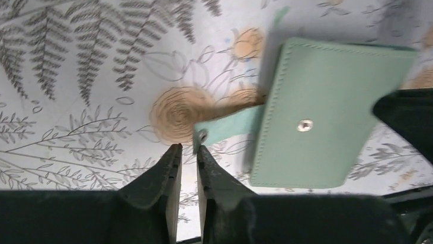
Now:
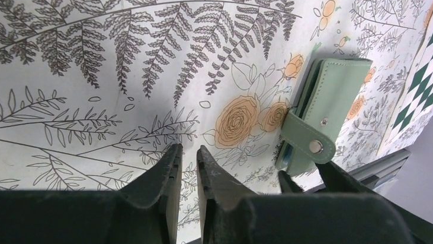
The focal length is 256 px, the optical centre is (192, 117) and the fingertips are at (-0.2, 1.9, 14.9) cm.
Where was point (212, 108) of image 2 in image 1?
[138, 104]
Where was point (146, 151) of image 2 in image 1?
[75, 148]
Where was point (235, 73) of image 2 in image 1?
[151, 64]
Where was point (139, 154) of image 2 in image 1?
[68, 150]
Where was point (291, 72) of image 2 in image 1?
[246, 51]
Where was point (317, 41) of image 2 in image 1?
[280, 7]
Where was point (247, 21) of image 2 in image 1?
[140, 8]
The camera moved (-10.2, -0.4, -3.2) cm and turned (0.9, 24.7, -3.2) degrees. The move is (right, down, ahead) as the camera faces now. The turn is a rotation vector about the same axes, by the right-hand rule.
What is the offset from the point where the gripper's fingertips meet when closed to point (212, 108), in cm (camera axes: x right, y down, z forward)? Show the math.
Same point in image 1: (138, 104)
Lens distortion: small
With the camera's turn undone = (138, 104) rotated by (-0.9, -24.7, 3.2) degrees = (3, 98)
Parallax in x = 3 - 212 = -209 px
Pixels from centre = 3 - 192 = -189 px
Depth = (focal length · move right - pixels from centre · move ahead) / parallax = (256 · (-10.2) - (-189) · (-3.2)) / (-209) = (-2611.2 - 604.8) / (-209) = -3216 / (-209) = 15.4 cm
Right of the camera = (x - centre x) · depth / focal length = (212 - 192) · 15.4 / 256 = 1.2 cm
Down from the camera = (y - centre y) · depth / focal length = (108 - 117) · 15.4 / 256 = -0.5 cm
Offset = (right, down, depth) - fingertips = (1.2, -0.5, 15.4) - (-0.2, 1.9, 14.9) = (1.4, -2.4, 0.5) cm
Between the fingers? no
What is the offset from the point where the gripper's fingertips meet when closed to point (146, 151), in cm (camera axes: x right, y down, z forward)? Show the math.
Same point in image 1: (75, 148)
Lens distortion: small
With the camera's turn undone = (75, 148) rotated by (-0.9, -24.7, 3.2) degrees = (-109, 152)
Parallax in x = -109 - 146 = -255 px
Pixels from centre = -109 - 192 = -301 px
Depth = (focal length · move right - pixels from centre · move ahead) / parallax = (256 · (-10.2) - (-301) · (-3.2)) / (-255) = (-2611.2 - 963.2) / (-255) = -3574.4 / (-255) = 14.0 cm
Right of the camera = (x - centre x) · depth / focal length = (146 - 192) · 14.0 / 256 = -2.5 cm
Down from the camera = (y - centre y) · depth / focal length = (151 - 117) · 14.0 / 256 = 1.9 cm
Offset = (right, down, depth) - fingertips = (-2.5, 1.9, 14.0) - (-0.2, 1.9, 14.9) = (-2.3, 0.0, -0.9) cm
Between the fingers? maybe
